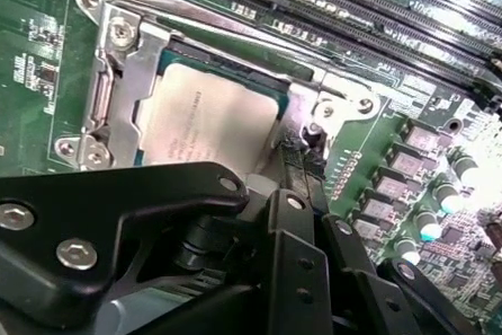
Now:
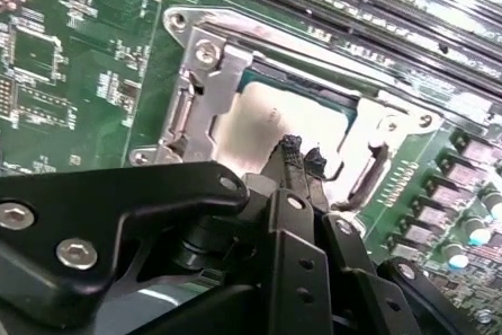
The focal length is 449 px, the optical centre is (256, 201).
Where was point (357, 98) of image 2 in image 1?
[287, 82]
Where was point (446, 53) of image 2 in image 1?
[381, 31]
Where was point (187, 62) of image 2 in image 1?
[103, 42]
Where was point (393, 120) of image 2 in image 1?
[329, 104]
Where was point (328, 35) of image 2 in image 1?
[252, 12]
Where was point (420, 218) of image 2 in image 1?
[366, 212]
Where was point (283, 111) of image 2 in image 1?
[208, 95]
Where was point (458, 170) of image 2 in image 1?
[403, 160]
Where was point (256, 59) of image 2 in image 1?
[175, 38]
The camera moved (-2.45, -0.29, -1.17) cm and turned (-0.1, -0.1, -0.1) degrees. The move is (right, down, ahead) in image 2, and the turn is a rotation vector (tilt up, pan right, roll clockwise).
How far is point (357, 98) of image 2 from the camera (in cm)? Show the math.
In image 1: (287, 82)
Lens distortion: small
Corrected for the turn = (287, 82) rotated by (0.1, 0.1, 0.1) degrees = (288, 81)
Disparity in x = 288 - 357 = -69 px
Pixels from centre = 288 - 256 = 32 px
Depth = (focal length * move right - pixels from centre * move ahead) / disparity = (449 * (-2.45) - 32 * (-1.17)) / (-69) = (-1100.05 - (-37.44)) / (-69) = -1062.61 / (-69) = 15.4 cm
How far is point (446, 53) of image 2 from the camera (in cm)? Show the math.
In image 1: (381, 31)
Lens distortion: small
Corrected for the turn = (381, 31) rotated by (0.1, 0.1, 0.1) degrees = (382, 30)
Disparity in x = 382 - 446 = -64 px
Pixels from centre = 382 - 256 = 126 px
Depth = (focal length * move right - pixels from centre * move ahead) / disparity = (449 * (-2.45) - 126 * (-1.17)) / (-64) = (-1100.05 - (-147.42)) / (-64) = -952.63 / (-64) = 14.9 cm
